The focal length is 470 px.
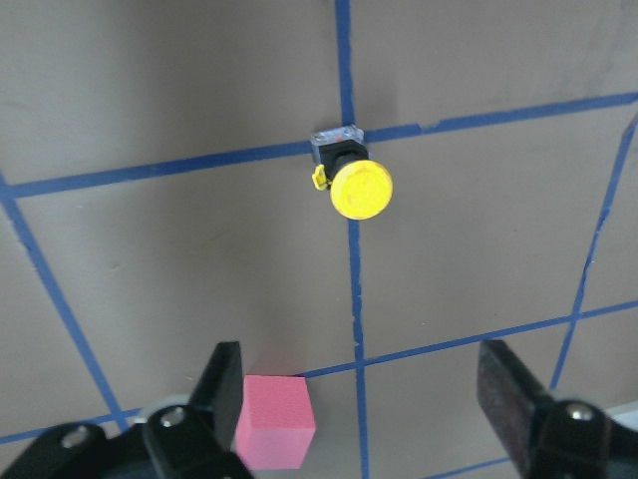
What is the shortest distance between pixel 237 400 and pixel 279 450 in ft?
1.055

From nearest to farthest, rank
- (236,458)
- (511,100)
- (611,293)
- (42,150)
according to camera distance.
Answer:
(236,458), (42,150), (511,100), (611,293)

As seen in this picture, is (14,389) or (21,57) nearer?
(21,57)

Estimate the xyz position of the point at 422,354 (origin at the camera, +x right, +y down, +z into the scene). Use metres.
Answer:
(0.099, 0.122, 0.486)

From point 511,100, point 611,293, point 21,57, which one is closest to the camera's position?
point 21,57

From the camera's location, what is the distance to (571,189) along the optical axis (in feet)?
1.346

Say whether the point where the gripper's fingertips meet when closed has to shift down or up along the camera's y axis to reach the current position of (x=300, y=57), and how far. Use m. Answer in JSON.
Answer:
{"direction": "up", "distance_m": 0.156}

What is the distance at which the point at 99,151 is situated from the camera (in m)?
0.307

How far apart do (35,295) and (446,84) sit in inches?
13.59

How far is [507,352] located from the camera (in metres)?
0.131

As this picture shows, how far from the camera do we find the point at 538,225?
1.391 feet

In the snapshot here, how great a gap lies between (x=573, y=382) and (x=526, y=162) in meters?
0.336

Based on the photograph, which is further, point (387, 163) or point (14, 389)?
point (14, 389)

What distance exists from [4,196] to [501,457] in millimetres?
645

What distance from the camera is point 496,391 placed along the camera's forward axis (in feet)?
0.421

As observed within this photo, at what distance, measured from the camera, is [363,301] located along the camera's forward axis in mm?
429

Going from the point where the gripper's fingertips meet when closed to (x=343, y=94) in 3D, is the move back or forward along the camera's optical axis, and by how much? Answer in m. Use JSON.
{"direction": "forward", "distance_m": 0.162}

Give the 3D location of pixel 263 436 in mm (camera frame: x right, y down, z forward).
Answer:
(-55, 173, 405)

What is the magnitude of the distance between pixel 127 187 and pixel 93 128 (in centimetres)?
4.5

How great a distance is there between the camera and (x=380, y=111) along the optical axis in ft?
1.094

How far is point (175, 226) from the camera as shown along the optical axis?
34.8cm

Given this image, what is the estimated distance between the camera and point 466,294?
0.452 m

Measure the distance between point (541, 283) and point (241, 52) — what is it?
1.180ft

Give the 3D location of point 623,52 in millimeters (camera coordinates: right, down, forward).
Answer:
(223, -140, 349)

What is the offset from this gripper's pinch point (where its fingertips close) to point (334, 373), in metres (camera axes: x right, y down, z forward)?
(-0.004, 0.099, 0.314)

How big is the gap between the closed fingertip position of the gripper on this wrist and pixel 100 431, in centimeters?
8.5

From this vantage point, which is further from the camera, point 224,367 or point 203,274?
point 203,274
